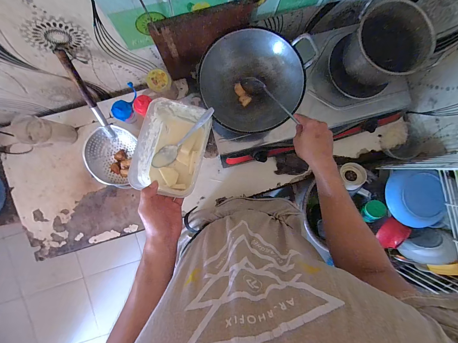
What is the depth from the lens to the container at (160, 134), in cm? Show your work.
Edge pixels: (182, 102), (158, 192)
Actual span across the line of sight ≈ 18.4 cm
Span in pixels = √((182 − 158)² + (192 − 102)²) = 93 px
Focal length ≈ 210 px
Distance = focal length × actual span / span in pixels = 210 × 18.4 / 93 = 41.5 cm
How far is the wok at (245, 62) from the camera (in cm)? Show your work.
Edge pixels: (201, 60), (315, 60)
Actual span across the line of sight ≈ 35.2 cm
Span in pixels = 315 − 201 = 114 px
Distance = focal length × actual span / span in pixels = 210 × 35.2 / 114 = 64.8 cm
